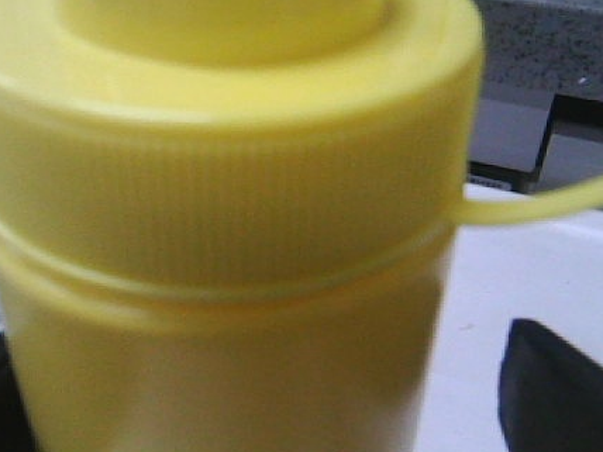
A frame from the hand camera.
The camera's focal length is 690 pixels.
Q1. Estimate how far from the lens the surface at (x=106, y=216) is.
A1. The surface at (x=106, y=216) sits about 6.1 cm away.

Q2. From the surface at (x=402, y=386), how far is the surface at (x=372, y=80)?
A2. That's roughly 5.1 cm.

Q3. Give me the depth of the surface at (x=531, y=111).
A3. Approximately 33.0 cm.

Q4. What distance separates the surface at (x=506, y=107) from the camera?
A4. I'd estimate 33.2 cm.

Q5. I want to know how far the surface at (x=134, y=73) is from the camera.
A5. Its depth is about 6.2 cm.

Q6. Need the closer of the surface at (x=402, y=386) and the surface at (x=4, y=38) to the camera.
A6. The surface at (x=4, y=38).

